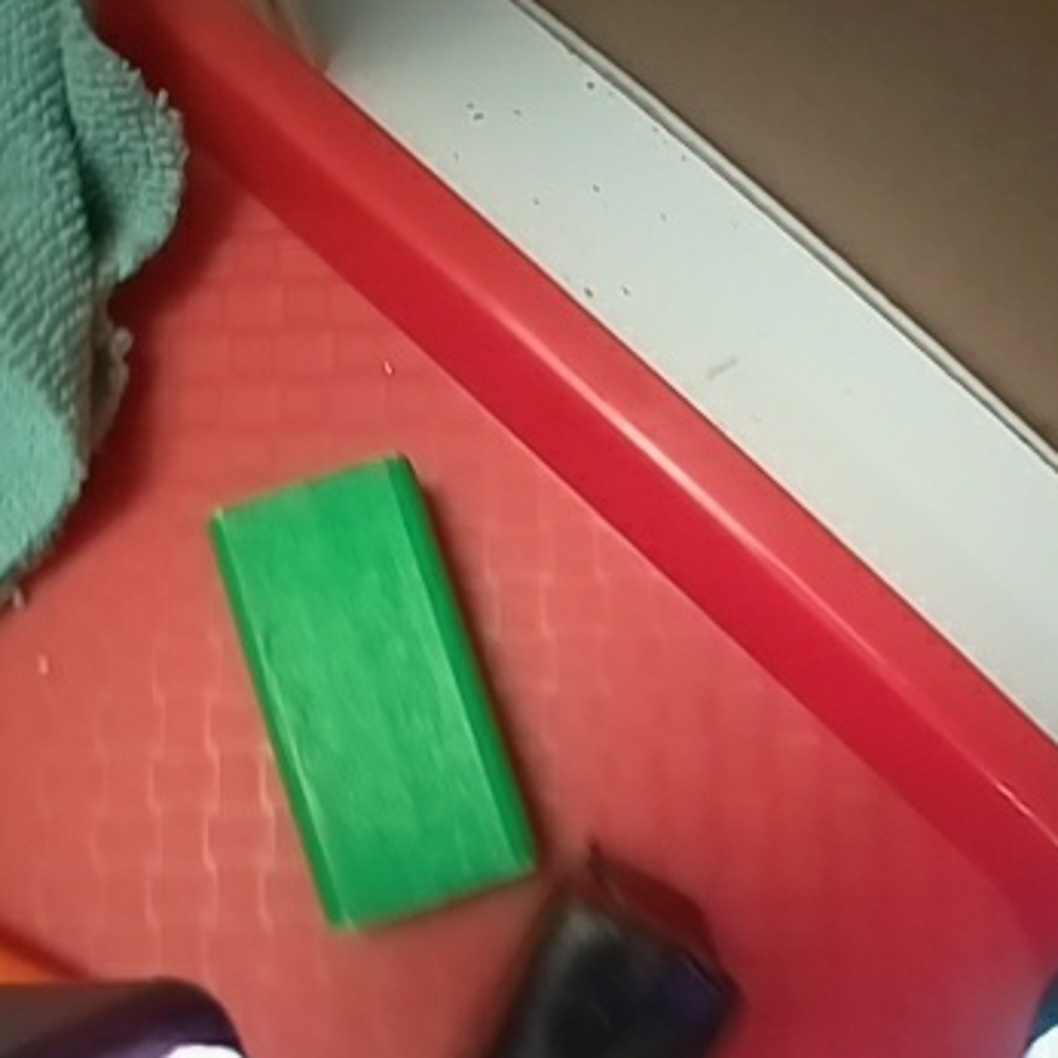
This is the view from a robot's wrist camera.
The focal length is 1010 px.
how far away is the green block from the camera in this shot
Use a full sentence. The z-distance from the camera to the green block is 133 mm.
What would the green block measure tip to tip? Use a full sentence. The longest side of the green block is approximately 59 mm.
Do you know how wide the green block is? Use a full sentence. The physical width of the green block comes out to 28 mm.
